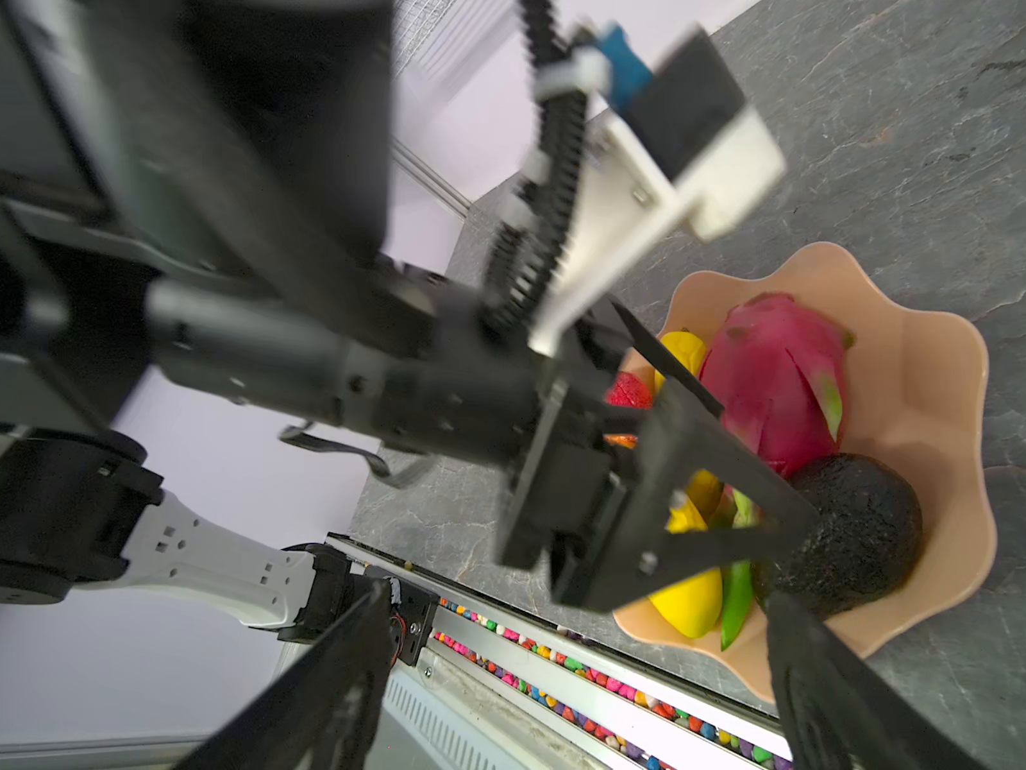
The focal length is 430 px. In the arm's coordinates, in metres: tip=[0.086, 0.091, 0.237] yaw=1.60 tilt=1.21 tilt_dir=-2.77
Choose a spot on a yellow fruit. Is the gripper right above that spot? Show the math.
Yellow fruit: pixel (688, 602)
Where the gripper would land: (850, 660)
Error right in the image ~ -0.053 m
Error up in the image ~ 0.025 m
Image right, in the arm's axes = (cos(yaw), sin(yaw)) = (cos(1.60), sin(1.60)) = (-0.029, 1.000)
Image up, in the arm's axes = (-sin(yaw), cos(yaw)) = (-1.000, -0.029)
Move = error right * image right + error up * image up = -0.053 * (-0.029, 1.000) + 0.025 * (-1.000, -0.029) = (-0.023, -0.054) m
Target = tip + move = (0.086, 0.091) + (-0.023, -0.054) = (0.063, 0.037) m
Length of the move = sqrt((-0.023)**2 + (-0.054)**2) = 0.059 m
Lined up (within 0.02 m)? 0.059 >= 0.02, so no
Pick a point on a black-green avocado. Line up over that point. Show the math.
Black-green avocado: pixel (855, 559)
Where the gripper would land: (850, 660)
Error right in the image ~ 0.030 m
Error up in the image ~ 0.033 m
Image right, in the arm's axes = (cos(yaw), sin(yaw)) = (cos(1.60), sin(1.60)) = (-0.029, 1.000)
Image up, in the arm's axes = (-sin(yaw), cos(yaw)) = (-1.000, -0.029)
Move = error right * image right + error up * image up = 0.030 * (-0.029, 1.000) + 0.033 * (-1.000, -0.029) = (-0.034, 0.029) m
Target = tip + move = (0.086, 0.091) + (-0.034, 0.029) = (0.052, 0.120) m
Length of the move = sqrt((-0.034)**2 + 0.029**2) = 0.045 m
Already lined up (within 0.02 m)? 0.045 >= 0.02, so no
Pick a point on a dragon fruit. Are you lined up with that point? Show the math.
Dragon fruit: pixel (773, 364)
Where the gripper would land: (850, 660)
Error right in the image ~ 0.027 m (measured in the arm's xy plane; from this camera angle, the point appears left of the landing spot)
Error up in the image ~ 0.122 m
Image right, in the arm's axes = (cos(yaw), sin(yaw)) = (cos(1.60), sin(1.60)) = (-0.029, 1.000)
Image up, in the arm's axes = (-sin(yaw), cos(yaw)) = (-1.000, -0.029)
Move = error right * image right + error up * image up = 0.027 * (-0.029, 1.000) + 0.122 * (-1.000, -0.029) = (-0.123, 0.023) m
Target = tip + move = (0.086, 0.091) + (-0.123, 0.023) = (-0.037, 0.114) m
Length of the move = sqrt((-0.123)**2 + 0.023**2) = 0.125 m
Lined up (within 0.02 m)? 0.125 >= 0.02, so no
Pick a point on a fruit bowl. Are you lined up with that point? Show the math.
Fruit bowl: pixel (914, 362)
Where the gripper would land: (850, 660)
Error right in the image ~ 0.085 m
Error up in the image ~ 0.124 m
Image right, in the arm's axes = (cos(yaw), sin(yaw)) = (cos(1.60), sin(1.60)) = (-0.029, 1.000)
Image up, in the arm's axes = (-sin(yaw), cos(yaw)) = (-1.000, -0.029)
Move = error right * image right + error up * image up = 0.085 * (-0.029, 1.000) + 0.124 * (-1.000, -0.029) = (-0.126, 0.081) m
Target = tip + move = (0.086, 0.091) + (-0.126, 0.081) = (-0.040, 0.172) m
Length of the move = sqrt((-0.126)**2 + 0.081**2) = 0.150 m
Lined up (within 0.02 m)? 0.150 >= 0.02, so no
